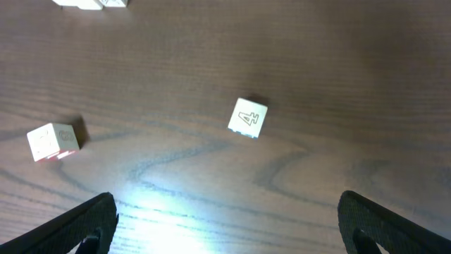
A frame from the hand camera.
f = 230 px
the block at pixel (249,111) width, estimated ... 3 centimeters.
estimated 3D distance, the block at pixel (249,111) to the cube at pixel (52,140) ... 20 centimeters.
